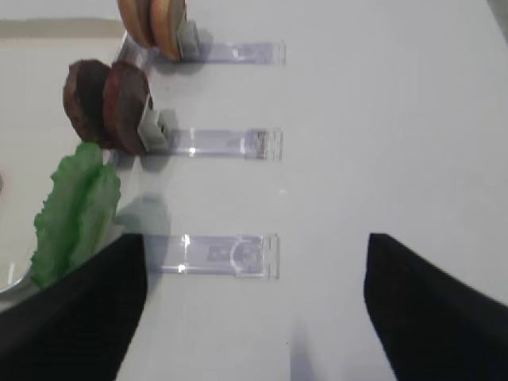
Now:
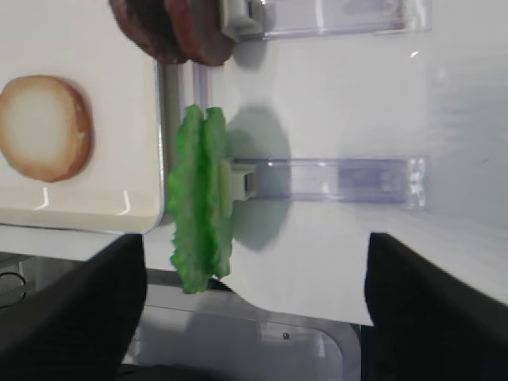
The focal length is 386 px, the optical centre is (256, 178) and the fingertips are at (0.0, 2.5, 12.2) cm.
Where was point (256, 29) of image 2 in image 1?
[163, 145]
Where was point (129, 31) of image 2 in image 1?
[70, 106]
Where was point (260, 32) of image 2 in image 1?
[166, 148]
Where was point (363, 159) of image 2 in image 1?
[228, 237]
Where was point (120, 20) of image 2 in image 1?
[66, 97]
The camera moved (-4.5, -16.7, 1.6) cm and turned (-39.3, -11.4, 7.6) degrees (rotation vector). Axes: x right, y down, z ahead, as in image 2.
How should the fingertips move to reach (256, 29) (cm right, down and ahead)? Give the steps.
Same point in image 1: (163, 145)
Lens distortion: small
With the camera's turn undone = (163, 145) rotated by (39.3, 11.4, -7.6) degrees = (199, -174)
Disparity in y = -174 - 29 = -203 px
Pixels from centre = -174 - 178 = -352 px
Depth = (focal length · move down - pixels from centre · move ahead) / disparity = (386 · (-16.7) - (-352) · 1.6) / (-203) = (-6446.2 - (-563.2)) / (-203) = -5883 / (-203) = 29.0 cm
Right of the camera = (x - centre x) · depth / focal length = (256 - 256) · 29.0 / 386 = 0.0 cm
Down from the camera = (y - centre y) · depth / focal length = (29 - 178) · 29.0 / 386 = -11.2 cm
From the fingertips = (right, down, depth) - fingertips = (0.0, -11.2, 29.0) - (0.0, 2.5, 12.2) = (0.0, -13.7, 16.8) cm
Is that point where the fingertips would close? no
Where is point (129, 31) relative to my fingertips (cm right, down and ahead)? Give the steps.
Same point in image 1: (70, 106)
Lens distortion: small
With the camera's turn undone = (70, 106) rotated by (39.3, 11.4, -7.6) degrees = (68, -211)
Disparity in y = -211 - 31 = -242 px
Pixels from centre = -211 - 178 = -389 px
Depth = (focal length · move down - pixels from centre · move ahead) / disparity = (386 · (-16.7) - (-389) · 1.6) / (-242) = (-6446.2 - (-622.4)) / (-242) = -5823.8 / (-242) = 24.1 cm
Right of the camera ≈ -7.8 cm
Down from the camera ≈ -9.1 cm
From the fingertips = (right, down, depth) - fingertips = (-7.8, -9.1, 24.1) - (0.0, 2.5, 12.2) = (-7.8, -11.6, 11.9) cm
Is that point where the fingertips would close? no
